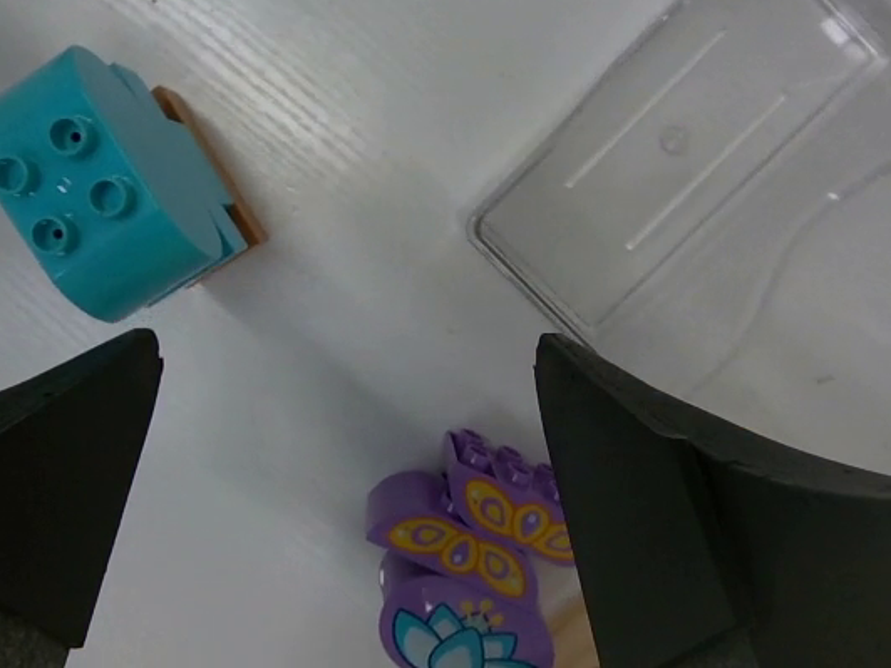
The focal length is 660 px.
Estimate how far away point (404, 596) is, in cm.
22.3
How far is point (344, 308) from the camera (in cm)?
24.5
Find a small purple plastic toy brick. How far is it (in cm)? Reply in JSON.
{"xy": [506, 499], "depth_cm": 21.8}
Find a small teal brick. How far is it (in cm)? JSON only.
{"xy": [108, 186], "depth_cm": 14.8}
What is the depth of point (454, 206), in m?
0.240
